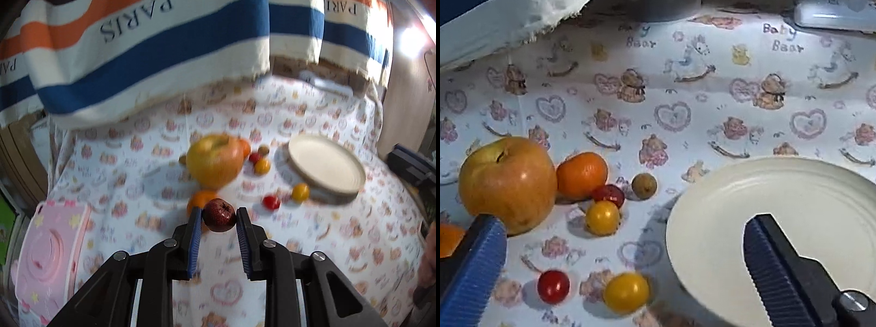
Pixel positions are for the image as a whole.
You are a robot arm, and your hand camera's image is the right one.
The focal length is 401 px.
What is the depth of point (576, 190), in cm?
35.1
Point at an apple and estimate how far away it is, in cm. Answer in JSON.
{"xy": [508, 185], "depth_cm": 29.6}
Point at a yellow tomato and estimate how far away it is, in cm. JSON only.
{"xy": [627, 291], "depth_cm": 24.5}
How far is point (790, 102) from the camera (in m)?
0.345
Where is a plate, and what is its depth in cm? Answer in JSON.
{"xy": [854, 208], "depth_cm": 29.7}
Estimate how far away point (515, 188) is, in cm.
29.8
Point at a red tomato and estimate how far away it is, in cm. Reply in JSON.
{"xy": [554, 286], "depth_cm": 25.9}
